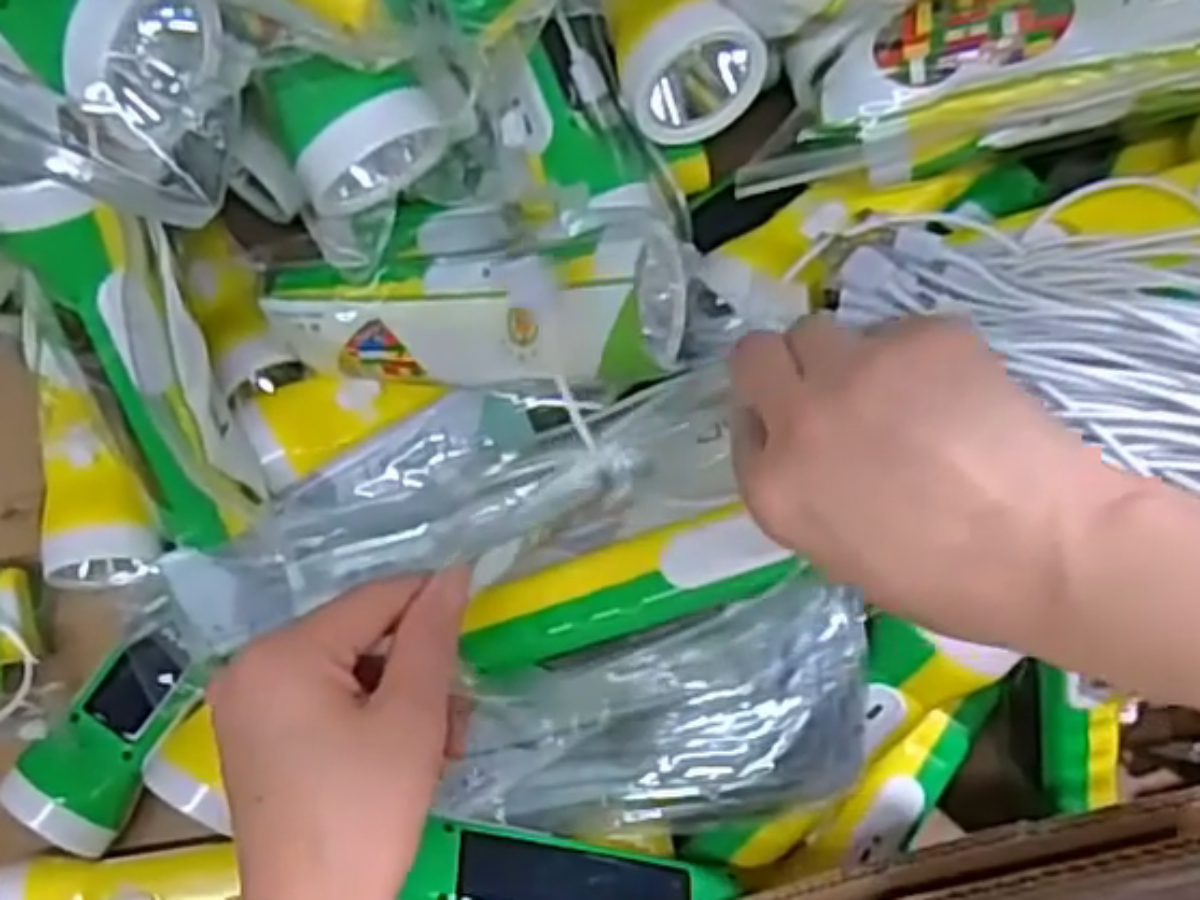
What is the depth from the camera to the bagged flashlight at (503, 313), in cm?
46.5
